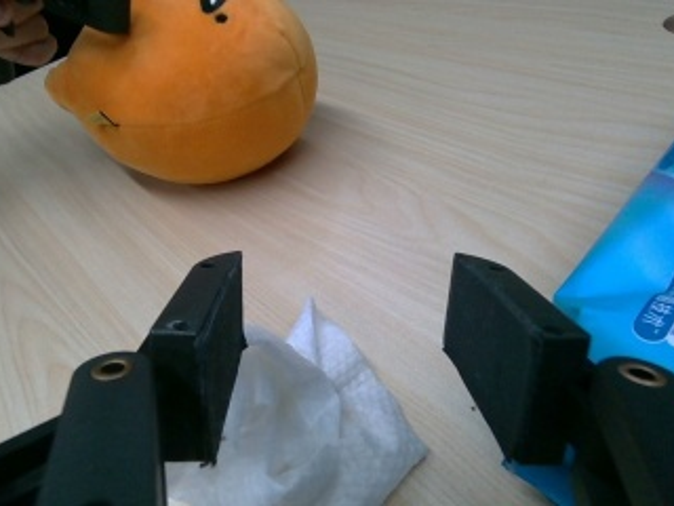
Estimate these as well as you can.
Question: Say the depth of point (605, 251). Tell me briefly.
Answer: About 5.2 inches.

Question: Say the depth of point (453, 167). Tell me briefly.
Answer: About 10.2 inches.

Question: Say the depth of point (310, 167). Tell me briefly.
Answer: About 10.9 inches.

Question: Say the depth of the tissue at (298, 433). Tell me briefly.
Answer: About 5.4 inches.

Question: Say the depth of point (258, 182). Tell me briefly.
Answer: About 10.8 inches.

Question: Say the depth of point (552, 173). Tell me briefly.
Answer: About 9.5 inches.

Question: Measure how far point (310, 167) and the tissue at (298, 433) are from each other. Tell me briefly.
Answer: Around 6.9 inches, point to point.

